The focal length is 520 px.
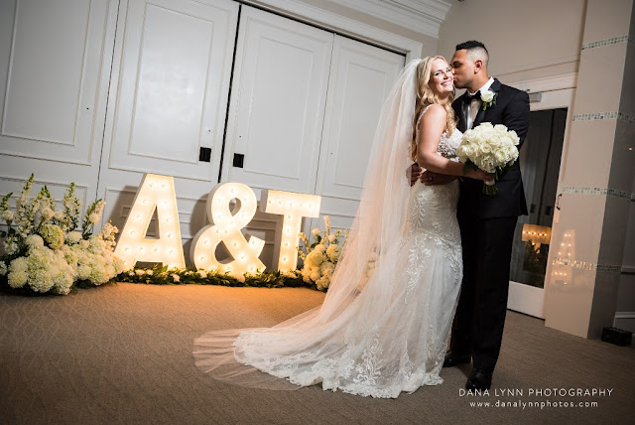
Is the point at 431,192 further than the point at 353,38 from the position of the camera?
No

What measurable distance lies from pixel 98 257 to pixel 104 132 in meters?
1.39

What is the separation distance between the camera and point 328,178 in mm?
6246

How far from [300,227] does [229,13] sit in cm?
238

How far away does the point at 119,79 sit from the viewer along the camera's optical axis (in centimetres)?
498

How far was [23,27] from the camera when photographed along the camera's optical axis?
453 cm

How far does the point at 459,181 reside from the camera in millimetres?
2918

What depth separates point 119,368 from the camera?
2.41 m

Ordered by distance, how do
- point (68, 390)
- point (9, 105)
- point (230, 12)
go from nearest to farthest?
point (68, 390), point (9, 105), point (230, 12)

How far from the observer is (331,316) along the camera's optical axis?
290 centimetres

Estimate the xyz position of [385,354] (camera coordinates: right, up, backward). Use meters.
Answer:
(0.34, -0.71, -2.62)

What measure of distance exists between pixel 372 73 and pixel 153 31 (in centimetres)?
265

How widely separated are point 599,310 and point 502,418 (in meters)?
2.69

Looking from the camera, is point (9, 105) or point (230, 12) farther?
point (230, 12)

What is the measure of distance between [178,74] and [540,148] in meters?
3.78

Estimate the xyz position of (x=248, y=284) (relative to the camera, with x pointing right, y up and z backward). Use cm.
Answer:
(-68, -70, -511)

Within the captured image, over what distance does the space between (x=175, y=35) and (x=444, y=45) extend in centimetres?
342

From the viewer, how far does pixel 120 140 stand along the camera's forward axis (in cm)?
503

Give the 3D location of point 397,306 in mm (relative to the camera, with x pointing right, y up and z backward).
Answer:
(413, -485, -2695)

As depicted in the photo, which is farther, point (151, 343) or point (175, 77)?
point (175, 77)

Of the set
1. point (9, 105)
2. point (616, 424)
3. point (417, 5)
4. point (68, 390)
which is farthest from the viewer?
point (417, 5)

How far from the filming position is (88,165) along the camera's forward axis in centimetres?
488

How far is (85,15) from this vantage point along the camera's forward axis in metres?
4.78
